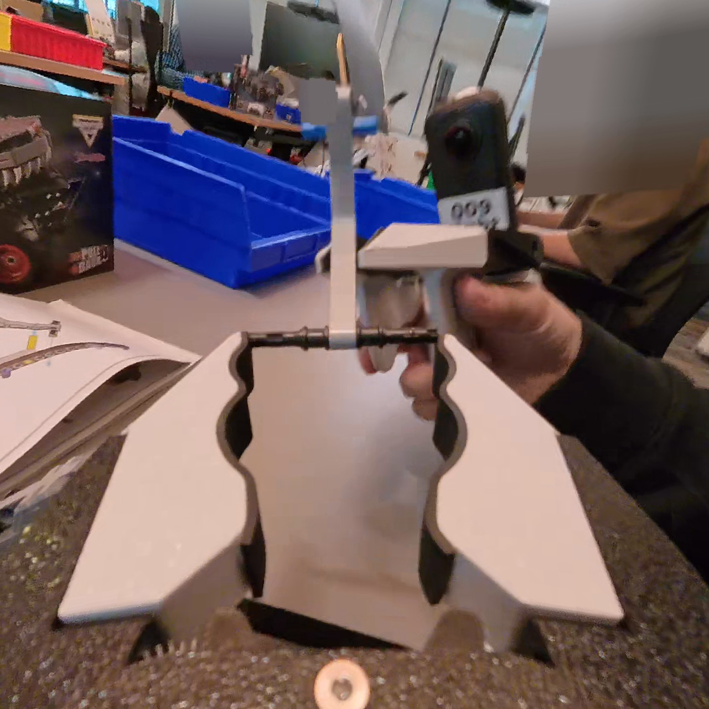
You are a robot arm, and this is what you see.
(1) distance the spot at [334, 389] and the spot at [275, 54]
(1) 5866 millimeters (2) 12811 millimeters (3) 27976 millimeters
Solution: (1)
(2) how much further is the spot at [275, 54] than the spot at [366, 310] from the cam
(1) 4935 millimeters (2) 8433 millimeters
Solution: (1)
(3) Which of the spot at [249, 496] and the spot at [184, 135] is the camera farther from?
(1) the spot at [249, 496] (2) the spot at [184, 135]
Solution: (2)
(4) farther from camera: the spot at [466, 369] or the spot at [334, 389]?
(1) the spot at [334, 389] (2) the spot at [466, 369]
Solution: (1)
